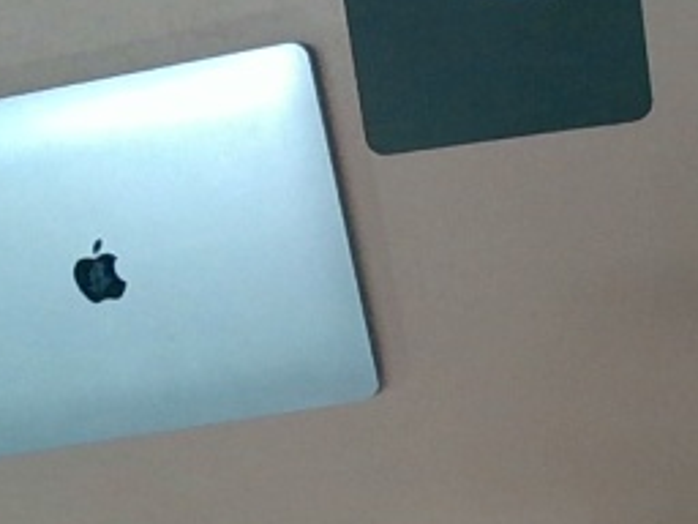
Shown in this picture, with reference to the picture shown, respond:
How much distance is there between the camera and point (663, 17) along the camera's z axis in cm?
56.9

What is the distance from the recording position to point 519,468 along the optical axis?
64.0 centimetres

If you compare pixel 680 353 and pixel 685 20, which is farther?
pixel 680 353

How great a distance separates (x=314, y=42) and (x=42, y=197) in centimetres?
18.5

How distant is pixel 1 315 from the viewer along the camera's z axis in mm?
666

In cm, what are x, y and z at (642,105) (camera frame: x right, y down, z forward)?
(16.6, -8.9, 58.1)

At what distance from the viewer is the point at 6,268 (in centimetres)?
65.8

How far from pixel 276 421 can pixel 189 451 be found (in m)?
0.059

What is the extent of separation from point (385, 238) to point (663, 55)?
190mm

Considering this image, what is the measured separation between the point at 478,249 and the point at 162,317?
193mm

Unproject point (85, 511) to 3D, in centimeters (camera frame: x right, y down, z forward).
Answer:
(-16.4, 15.8, 69.4)

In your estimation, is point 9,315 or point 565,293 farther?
point 9,315

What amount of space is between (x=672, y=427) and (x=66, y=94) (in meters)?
0.404

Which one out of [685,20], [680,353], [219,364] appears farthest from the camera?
[219,364]

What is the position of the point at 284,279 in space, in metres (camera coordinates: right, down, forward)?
(-0.036, 0.010, 0.630)

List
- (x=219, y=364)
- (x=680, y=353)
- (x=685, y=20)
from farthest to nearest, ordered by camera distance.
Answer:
(x=219, y=364) → (x=680, y=353) → (x=685, y=20)

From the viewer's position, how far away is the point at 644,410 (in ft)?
2.031

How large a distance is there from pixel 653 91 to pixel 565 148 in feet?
0.192

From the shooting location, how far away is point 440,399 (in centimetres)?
63.9

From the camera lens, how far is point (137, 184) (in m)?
0.632

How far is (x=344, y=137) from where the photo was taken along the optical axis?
0.614m

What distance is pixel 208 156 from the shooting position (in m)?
0.621
